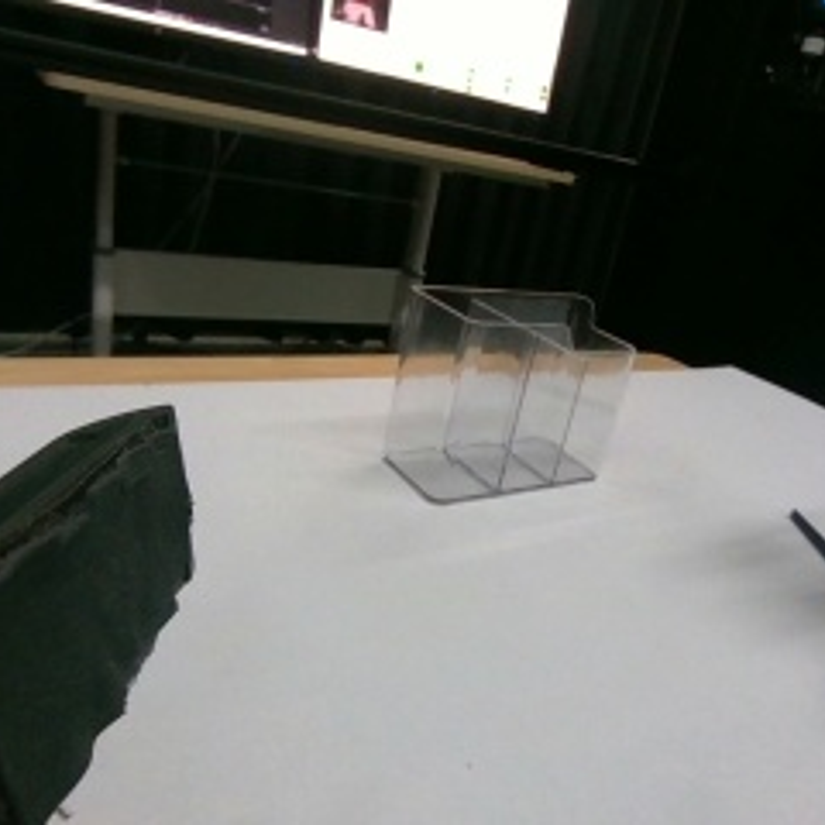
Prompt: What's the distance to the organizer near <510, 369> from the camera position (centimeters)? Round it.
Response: ~38 cm

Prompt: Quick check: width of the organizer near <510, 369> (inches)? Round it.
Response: ~5 in

